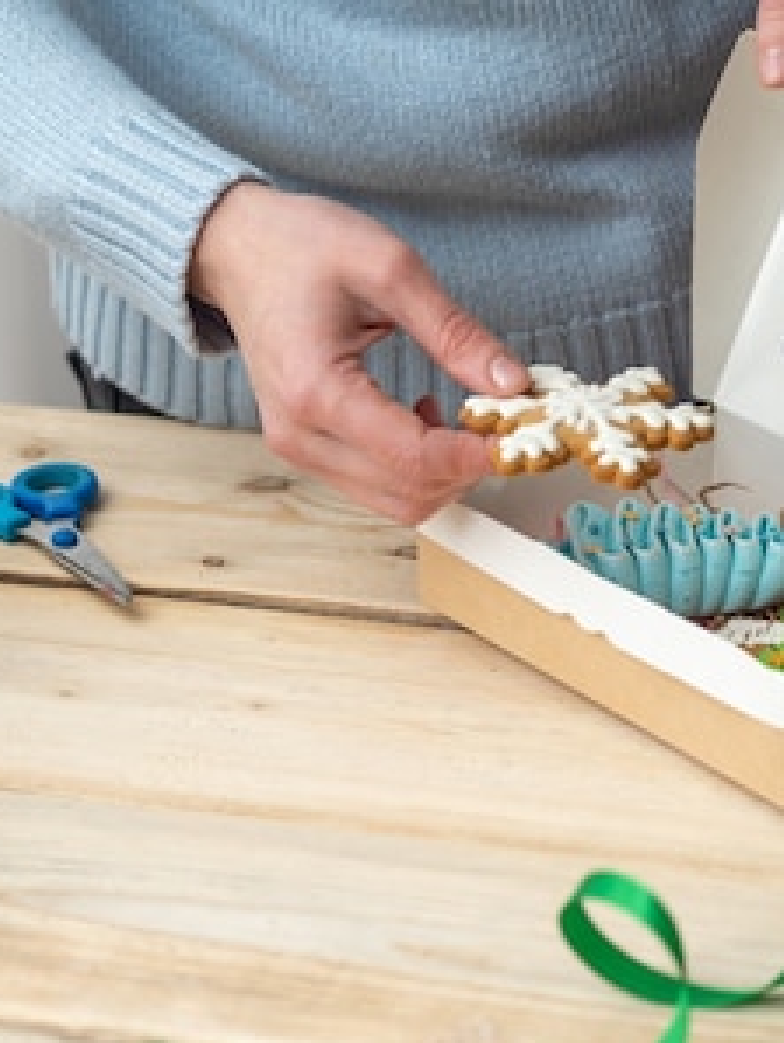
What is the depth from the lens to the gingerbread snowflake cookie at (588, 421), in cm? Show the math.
Opposite edges: (461, 422), (715, 427)
True size across the view ≈ 11.2 cm
Apparent size = √((715 - 461)² + (427 - 422)²) = 254 px
Focal length ≈ 2720 px
Distance = focal length · true size / apparent size = 2720 · 11.2 / 254 = 119.9 cm
